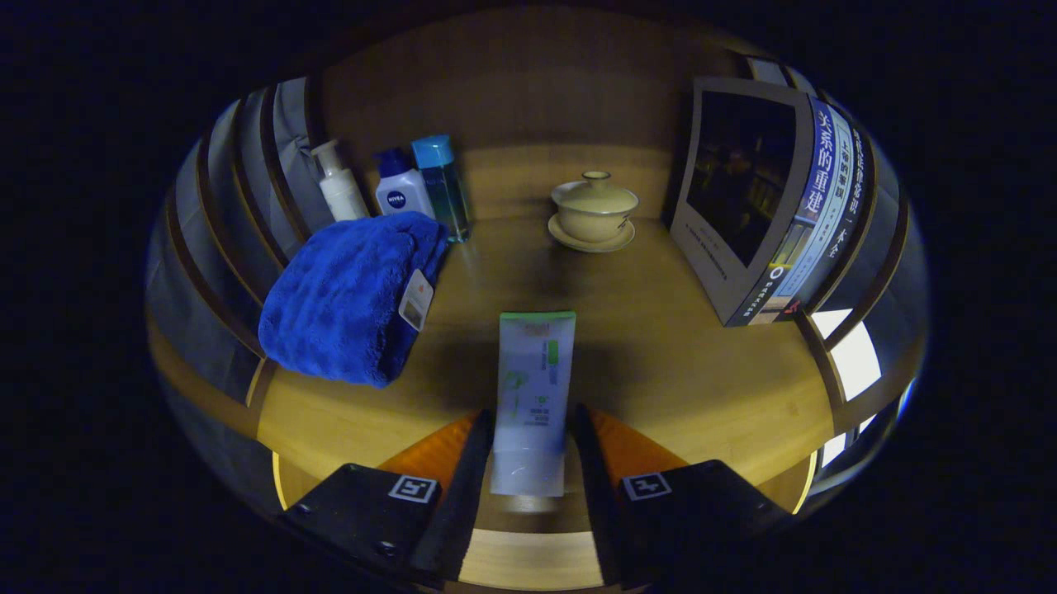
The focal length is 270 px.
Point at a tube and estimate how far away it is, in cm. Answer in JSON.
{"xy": [532, 396], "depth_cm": 14.6}
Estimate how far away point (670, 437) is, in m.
0.140
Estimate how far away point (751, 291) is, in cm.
15.6
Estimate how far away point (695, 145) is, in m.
0.189
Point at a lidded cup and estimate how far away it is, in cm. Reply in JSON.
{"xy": [592, 210], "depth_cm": 21.6}
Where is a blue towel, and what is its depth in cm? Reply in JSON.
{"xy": [347, 297], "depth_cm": 16.7}
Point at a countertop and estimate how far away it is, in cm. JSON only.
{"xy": [661, 346], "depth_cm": 18.9}
